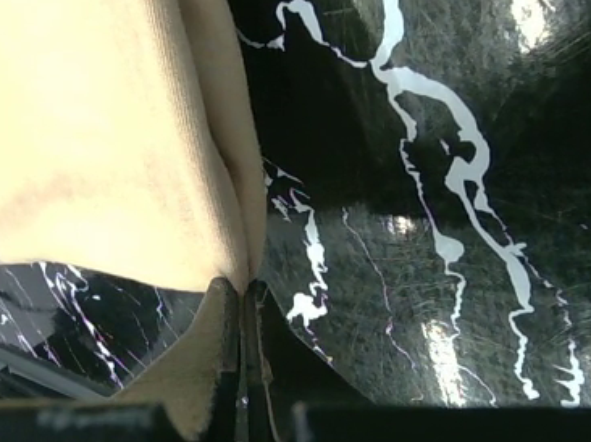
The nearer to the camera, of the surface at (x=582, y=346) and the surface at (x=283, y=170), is the surface at (x=582, y=346).
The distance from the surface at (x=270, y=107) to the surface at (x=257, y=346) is 6.9 cm.
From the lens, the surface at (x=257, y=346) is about 10.3 cm away.
